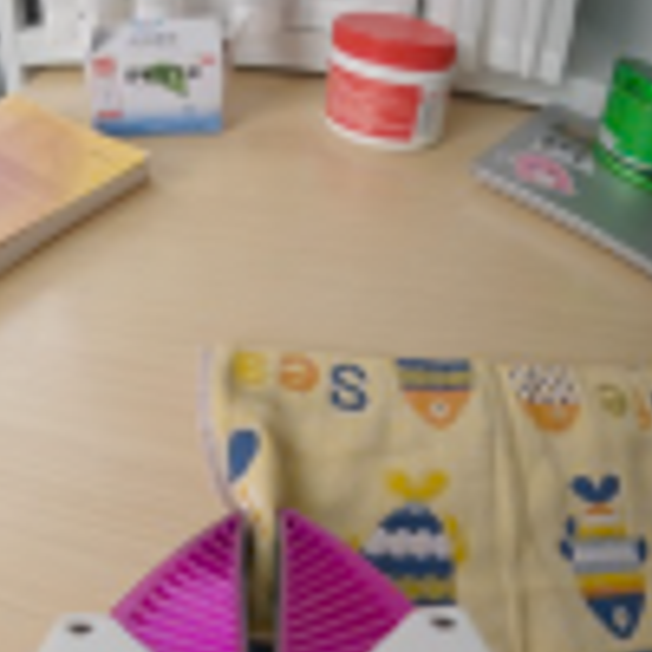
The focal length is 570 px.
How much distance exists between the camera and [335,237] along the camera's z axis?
13.15 inches

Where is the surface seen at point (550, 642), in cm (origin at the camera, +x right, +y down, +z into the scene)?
(8.3, 11.0, 16.6)

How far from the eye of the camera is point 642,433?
9.33 inches

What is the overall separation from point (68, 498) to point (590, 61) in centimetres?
67.7

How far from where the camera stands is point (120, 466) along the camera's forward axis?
0.210 m

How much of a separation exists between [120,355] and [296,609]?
0.580 feet

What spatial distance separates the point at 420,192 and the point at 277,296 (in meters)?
0.149

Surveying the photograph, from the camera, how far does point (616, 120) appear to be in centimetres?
39.4

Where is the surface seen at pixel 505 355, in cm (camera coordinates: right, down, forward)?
(9.1, 1.5, 27.8)

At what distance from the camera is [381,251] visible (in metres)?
0.328

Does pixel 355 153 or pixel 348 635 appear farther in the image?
pixel 355 153

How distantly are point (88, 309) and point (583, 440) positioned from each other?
245mm

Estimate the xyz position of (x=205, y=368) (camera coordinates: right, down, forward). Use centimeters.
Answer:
(-5.2, 1.9, 24.6)

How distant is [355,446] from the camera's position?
223 mm

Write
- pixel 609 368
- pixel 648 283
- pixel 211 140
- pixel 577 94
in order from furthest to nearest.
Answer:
pixel 577 94 → pixel 211 140 → pixel 648 283 → pixel 609 368

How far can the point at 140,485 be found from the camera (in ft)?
0.676

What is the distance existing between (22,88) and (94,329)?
366mm

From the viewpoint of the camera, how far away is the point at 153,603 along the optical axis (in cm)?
10.3

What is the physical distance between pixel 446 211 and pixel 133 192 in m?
0.206

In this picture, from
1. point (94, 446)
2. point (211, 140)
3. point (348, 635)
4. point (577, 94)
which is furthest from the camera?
point (577, 94)

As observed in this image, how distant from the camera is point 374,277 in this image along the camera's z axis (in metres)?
0.311

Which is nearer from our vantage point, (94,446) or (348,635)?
(348,635)

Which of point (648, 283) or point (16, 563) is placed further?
point (648, 283)
